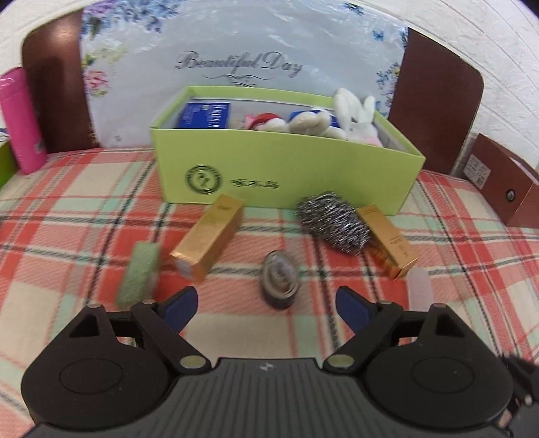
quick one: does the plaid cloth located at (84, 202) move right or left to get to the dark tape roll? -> right
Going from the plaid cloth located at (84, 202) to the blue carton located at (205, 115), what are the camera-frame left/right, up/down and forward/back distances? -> 0.149 m to the right, then 0.100 m up, then 0.020 m forward
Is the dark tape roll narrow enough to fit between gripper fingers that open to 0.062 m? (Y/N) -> Y
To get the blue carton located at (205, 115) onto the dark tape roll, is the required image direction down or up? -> down
